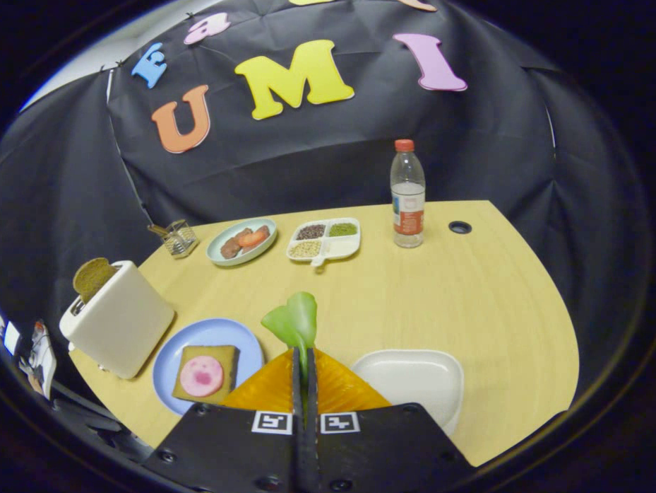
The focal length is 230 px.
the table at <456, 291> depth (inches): 13
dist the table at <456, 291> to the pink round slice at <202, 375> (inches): 16
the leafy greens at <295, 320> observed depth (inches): 6
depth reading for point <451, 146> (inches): 24
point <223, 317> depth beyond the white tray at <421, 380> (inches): 6
